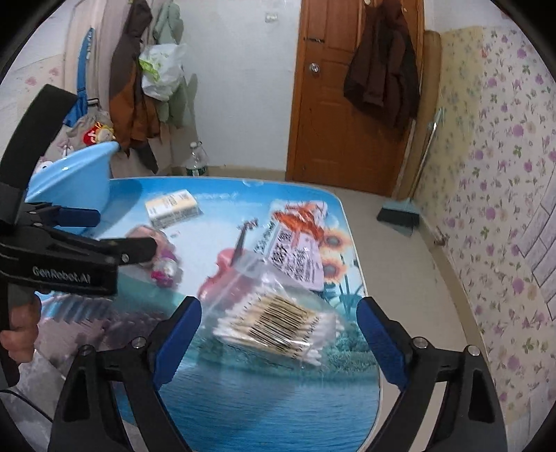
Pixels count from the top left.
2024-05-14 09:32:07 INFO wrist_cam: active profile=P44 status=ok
[request] What's the distance to the flat snack packet at (x=295, y=250) from the camera position (cm)? Tell me briefly.
[reply] Estimated at 20.3 cm.
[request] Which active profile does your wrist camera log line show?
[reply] The log line shows the active profile as P44.
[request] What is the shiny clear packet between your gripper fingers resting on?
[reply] The blue patterned tabletop
[request] Please give distance of the flat snack packet at (x=295, y=250) from pixel (x=195, y=270). Measure in cm. Tell me briefly.
[reply] Straight line: 9.7 cm.
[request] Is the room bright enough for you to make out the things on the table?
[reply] Yes, the room is lit well enough to see the things on the table clearly.
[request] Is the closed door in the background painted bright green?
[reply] No, the door is brown wood.
